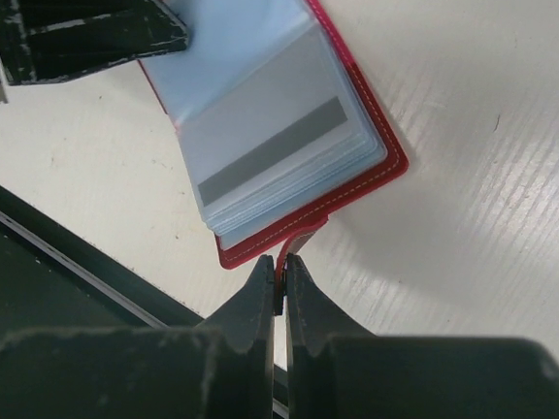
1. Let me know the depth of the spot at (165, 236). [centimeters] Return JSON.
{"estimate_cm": 24.0}
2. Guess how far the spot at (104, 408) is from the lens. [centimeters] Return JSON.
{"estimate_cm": 3.0}
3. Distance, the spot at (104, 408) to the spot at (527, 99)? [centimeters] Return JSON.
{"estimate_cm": 17.8}
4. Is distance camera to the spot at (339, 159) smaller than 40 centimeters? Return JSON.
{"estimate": true}
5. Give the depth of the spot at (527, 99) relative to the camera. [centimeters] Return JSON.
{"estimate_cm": 15.2}
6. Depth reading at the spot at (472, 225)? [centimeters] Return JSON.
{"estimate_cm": 16.7}
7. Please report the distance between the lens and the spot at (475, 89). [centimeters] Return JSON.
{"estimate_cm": 15.9}
